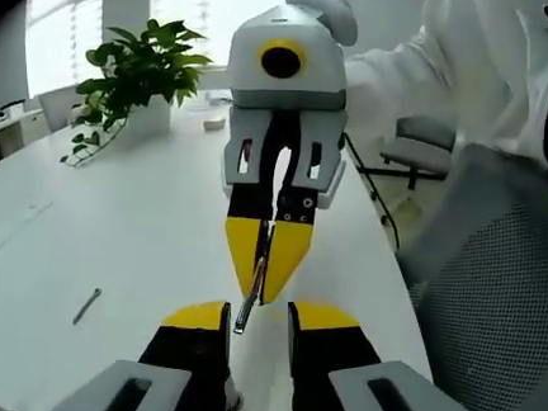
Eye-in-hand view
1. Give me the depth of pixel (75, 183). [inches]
17.8 in.
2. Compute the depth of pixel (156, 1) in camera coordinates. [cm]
183.3 cm.
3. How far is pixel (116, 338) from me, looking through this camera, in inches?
7.5 in.
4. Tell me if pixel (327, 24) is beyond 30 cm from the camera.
No.
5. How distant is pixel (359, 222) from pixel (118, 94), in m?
0.685 m.
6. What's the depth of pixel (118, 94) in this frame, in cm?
60.7 cm.
